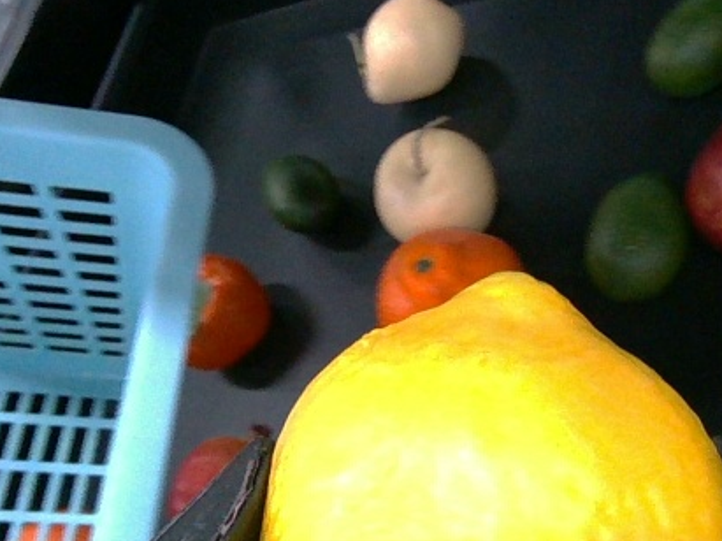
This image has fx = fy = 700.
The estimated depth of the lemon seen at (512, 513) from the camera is 6.4 cm.
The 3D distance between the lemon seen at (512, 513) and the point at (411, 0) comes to 52.8 cm.
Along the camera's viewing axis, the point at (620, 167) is 45.7 cm out.
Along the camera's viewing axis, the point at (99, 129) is 30.0 cm out.
